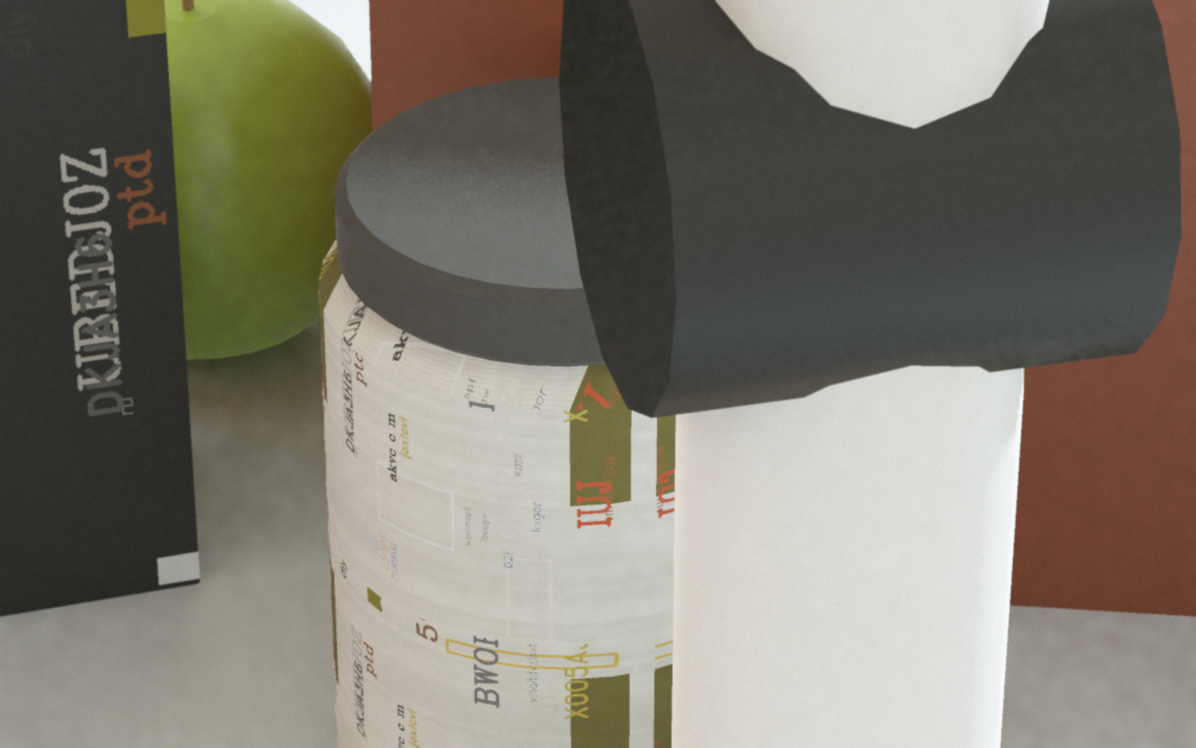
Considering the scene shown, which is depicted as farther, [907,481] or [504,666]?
[504,666]

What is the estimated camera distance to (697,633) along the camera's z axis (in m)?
0.576

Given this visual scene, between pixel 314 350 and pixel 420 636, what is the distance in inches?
7.44

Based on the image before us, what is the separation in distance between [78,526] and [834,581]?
0.887 ft

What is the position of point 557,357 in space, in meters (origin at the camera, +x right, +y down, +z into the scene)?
(-0.007, -0.003, 0.669)

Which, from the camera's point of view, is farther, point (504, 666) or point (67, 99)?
point (67, 99)

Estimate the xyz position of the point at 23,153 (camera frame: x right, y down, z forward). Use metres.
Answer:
(-0.105, -0.040, 0.747)

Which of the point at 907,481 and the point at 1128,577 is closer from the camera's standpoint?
the point at 907,481

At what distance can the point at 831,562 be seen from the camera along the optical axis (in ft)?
1.822

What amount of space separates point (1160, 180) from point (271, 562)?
0.325m

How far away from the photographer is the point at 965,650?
0.571 metres

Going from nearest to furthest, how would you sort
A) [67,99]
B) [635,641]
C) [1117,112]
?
[1117,112] → [635,641] → [67,99]

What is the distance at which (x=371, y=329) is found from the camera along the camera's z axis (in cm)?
68.6

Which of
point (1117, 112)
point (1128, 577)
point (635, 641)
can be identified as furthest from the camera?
point (1128, 577)

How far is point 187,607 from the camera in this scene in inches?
31.56

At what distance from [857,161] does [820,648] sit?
80 millimetres

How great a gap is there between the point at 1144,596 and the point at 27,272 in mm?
225

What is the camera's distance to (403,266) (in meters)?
0.673

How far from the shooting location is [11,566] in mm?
793

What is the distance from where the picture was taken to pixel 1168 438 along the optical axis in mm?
778

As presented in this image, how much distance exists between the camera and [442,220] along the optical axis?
26.91 inches

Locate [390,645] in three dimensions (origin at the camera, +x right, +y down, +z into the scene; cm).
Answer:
(-3.6, 4.7, 71.1)

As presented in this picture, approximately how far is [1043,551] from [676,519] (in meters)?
0.230
